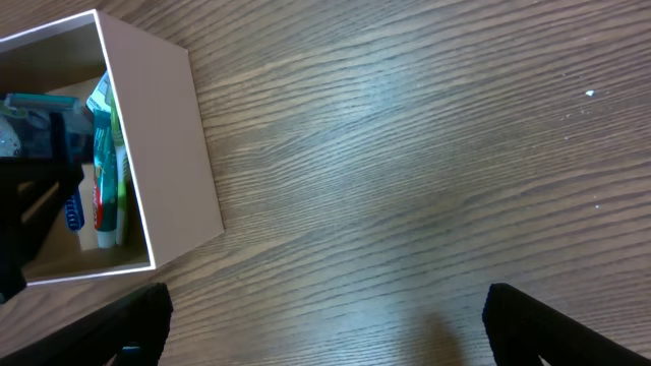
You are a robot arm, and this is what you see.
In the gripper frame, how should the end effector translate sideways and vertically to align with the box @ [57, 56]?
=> 9.0 inches left, 2.1 inches up
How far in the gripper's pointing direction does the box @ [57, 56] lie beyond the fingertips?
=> 8.9 inches
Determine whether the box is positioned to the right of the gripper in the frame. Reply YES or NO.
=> NO
